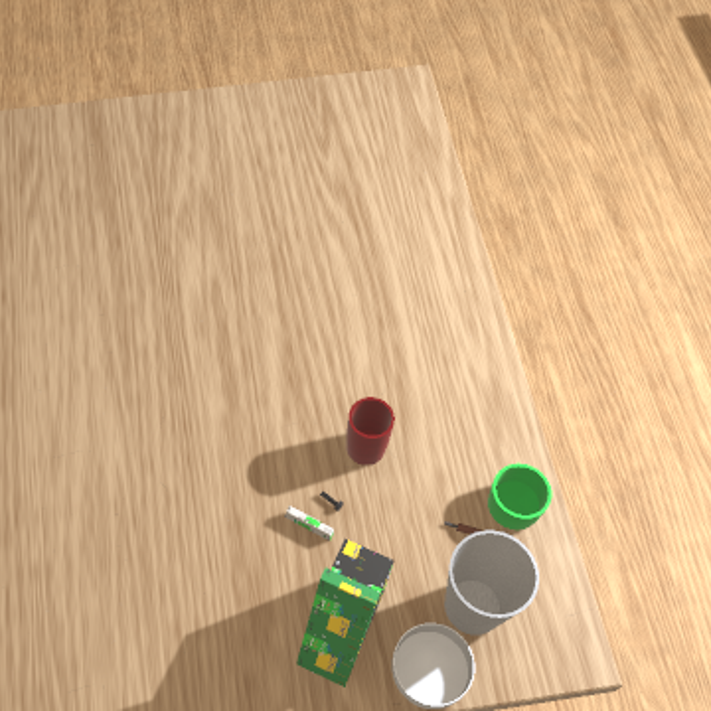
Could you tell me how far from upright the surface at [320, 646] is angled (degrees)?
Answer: 16
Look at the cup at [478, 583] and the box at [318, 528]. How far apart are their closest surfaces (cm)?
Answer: 12.9
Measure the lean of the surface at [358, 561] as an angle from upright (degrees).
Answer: 90
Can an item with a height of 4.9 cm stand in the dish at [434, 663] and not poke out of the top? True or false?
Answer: false
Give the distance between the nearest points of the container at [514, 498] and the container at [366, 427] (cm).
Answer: 11.7
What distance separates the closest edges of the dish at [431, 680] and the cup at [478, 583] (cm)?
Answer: 0.9
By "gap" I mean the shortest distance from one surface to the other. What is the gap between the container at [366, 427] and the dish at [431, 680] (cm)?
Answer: 18.5
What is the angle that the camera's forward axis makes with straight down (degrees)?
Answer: 30
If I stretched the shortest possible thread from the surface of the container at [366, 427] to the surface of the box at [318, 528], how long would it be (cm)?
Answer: 8.4
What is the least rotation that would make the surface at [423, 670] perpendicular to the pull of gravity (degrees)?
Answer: 0
